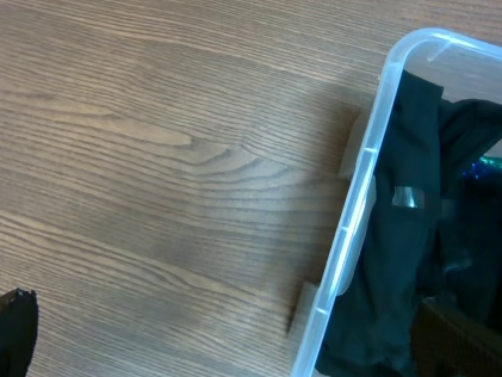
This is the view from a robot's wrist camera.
Give the lateral move that would center the gripper on the garment at (441,133). Round it.
=> right: 6 inches
How far forward is the garment at (441,133), measured from the fingertips along where the gripper points? Round it.
=> 8 inches
